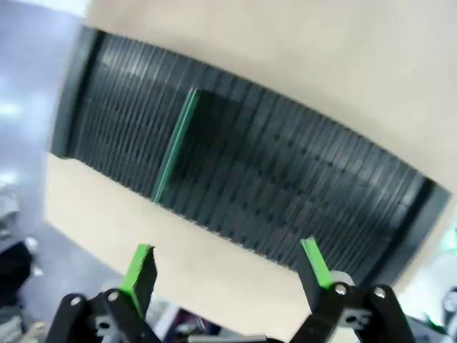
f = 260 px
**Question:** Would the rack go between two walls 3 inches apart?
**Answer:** No.

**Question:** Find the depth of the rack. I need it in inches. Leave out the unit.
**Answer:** 10.7

